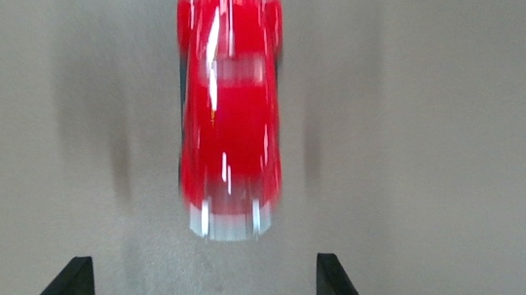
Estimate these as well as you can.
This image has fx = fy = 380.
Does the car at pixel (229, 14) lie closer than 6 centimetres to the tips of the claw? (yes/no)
No.
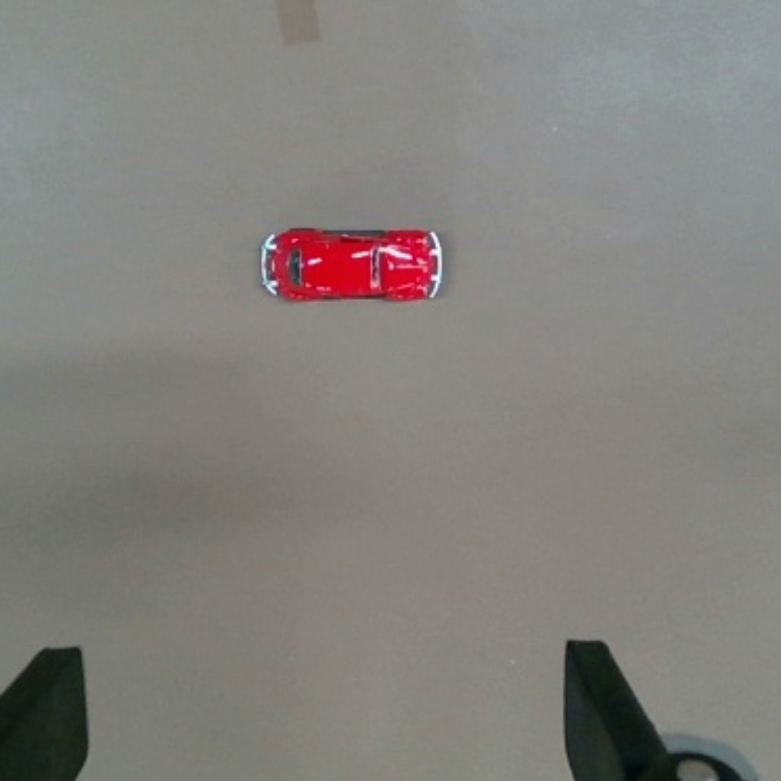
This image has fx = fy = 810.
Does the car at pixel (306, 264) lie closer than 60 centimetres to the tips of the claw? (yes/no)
Yes.
